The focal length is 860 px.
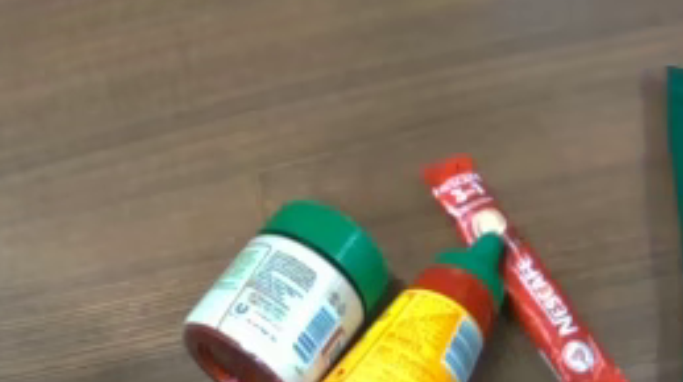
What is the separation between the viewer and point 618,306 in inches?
18.00

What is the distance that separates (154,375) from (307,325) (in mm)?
96

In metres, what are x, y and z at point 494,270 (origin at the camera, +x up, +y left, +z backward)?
(-0.040, -0.073, -0.436)

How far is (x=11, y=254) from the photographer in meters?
0.451

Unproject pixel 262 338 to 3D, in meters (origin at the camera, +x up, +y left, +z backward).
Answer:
(-0.063, 0.035, -0.361)

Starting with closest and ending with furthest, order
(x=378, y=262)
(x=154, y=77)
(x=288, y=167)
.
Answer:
(x=378, y=262), (x=288, y=167), (x=154, y=77)

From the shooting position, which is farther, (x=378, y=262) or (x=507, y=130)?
(x=507, y=130)

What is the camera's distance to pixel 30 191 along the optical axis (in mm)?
477

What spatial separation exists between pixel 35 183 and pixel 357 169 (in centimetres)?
18.6

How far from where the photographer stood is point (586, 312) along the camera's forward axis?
454mm

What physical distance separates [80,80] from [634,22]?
35.2 centimetres

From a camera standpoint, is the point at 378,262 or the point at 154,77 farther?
the point at 154,77

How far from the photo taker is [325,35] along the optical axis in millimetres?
561

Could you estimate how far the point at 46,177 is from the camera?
0.483m

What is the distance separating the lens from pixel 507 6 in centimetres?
58.3

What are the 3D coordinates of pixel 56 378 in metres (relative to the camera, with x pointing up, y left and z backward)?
(-0.094, 0.144, -0.411)

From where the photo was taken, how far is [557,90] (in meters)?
0.542

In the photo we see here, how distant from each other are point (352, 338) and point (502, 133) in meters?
0.182

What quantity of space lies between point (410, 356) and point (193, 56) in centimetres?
26.3

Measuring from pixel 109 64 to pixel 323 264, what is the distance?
0.772 ft

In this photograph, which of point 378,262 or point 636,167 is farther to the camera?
point 636,167

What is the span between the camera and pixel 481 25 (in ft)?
1.879

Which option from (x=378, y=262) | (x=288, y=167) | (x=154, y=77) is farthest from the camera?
(x=154, y=77)
